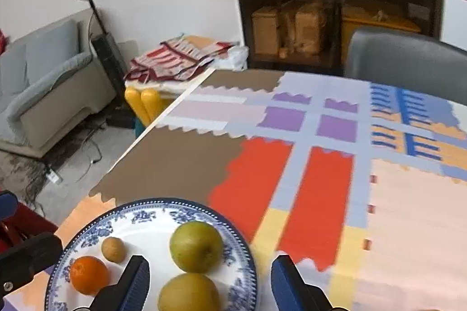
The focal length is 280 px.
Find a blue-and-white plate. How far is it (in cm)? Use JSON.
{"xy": [144, 225], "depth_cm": 30.4}
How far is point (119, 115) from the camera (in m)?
1.954
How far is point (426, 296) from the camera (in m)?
0.190
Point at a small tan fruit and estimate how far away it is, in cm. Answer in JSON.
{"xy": [114, 249], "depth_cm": 26.9}
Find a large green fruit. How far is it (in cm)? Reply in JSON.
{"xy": [197, 245], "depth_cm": 23.2}
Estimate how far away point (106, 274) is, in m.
0.252
